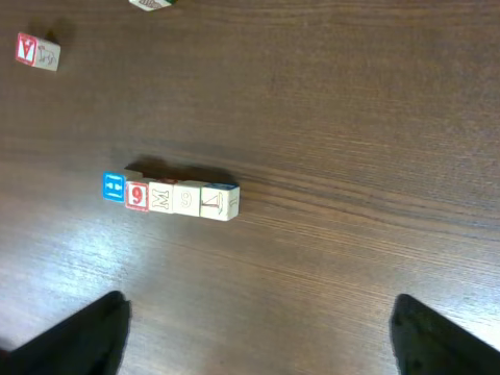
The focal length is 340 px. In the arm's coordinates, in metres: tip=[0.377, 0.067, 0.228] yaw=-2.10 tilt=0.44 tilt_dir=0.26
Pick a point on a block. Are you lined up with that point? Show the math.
Block: pixel (38, 52)
Spot straight below the gripper: (339, 193)
Gap right in the image ≈ -0.336 m
Gap up in the image ≈ 0.149 m
Image right, in the arm's axes = (cos(yaw), sin(yaw)) = (cos(-2.10), sin(-2.10)) = (-0.505, -0.863)
Image up, in the arm's axes = (-sin(yaw), cos(yaw)) = (0.863, -0.505)
Move = gap right × image right + gap up × image up = -0.336 × (-0.505, -0.863) + 0.149 × (0.863, -0.505) = (0.298, 0.215) m
Target = tip + move = (0.377, 0.067) + (0.298, 0.215) = (0.675, 0.282) m
Length of the move = √(0.298² + 0.215²) = 0.367 m
Lined up (within 0.02 m)? 0.367 ≥ 0.02, so no
